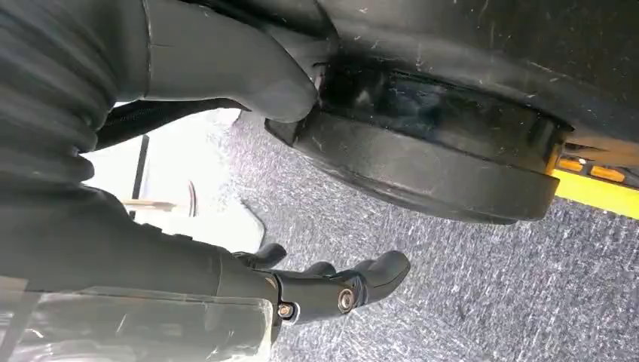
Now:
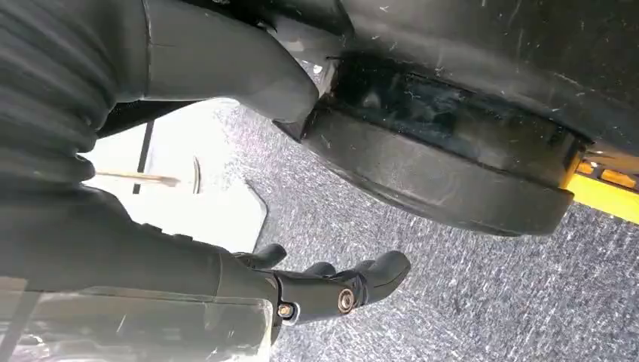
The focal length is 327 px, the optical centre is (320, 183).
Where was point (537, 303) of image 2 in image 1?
[540, 304]
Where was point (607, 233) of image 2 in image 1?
[602, 228]
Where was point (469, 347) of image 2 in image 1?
[477, 354]
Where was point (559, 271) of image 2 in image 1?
[559, 269]
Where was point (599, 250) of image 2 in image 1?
[596, 245]
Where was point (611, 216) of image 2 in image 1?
[604, 211]
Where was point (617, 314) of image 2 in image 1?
[620, 309]
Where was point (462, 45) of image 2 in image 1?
[439, 40]
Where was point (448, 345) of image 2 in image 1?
[456, 354]
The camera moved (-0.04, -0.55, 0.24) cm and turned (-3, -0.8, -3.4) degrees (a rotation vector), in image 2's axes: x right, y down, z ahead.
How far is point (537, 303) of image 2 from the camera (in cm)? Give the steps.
Match in image 1: (540, 304)
Lens distortion: small
With the camera's turn undone = (540, 304) rotated by (3, 0.8, 3.4) degrees = (535, 299)
Shift in y = 299 - 303 = -4 px, too small to triangulate
Depth by eye ≈ 43.3 cm
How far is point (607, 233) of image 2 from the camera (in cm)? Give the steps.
Match in image 1: (602, 228)
Lens distortion: small
With the camera's turn undone = (602, 228) rotated by (3, 0.8, 3.4) degrees = (605, 228)
Shift in y = 228 - 233 = -5 px, too small to triangulate
Depth by eye ≈ 39.7 cm
